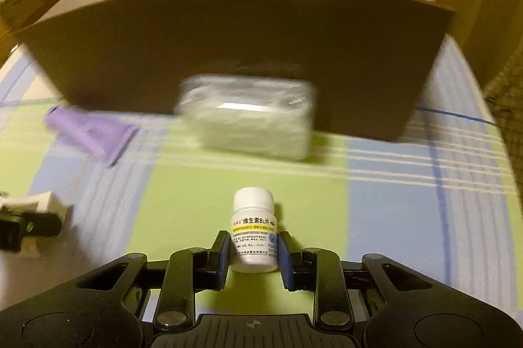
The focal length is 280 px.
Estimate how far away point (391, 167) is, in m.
0.19
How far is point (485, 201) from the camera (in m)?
0.16
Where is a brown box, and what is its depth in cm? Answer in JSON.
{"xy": [319, 0], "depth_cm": 11.5}
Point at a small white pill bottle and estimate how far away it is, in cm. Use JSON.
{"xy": [252, 222], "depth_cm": 13.8}
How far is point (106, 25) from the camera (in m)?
0.15
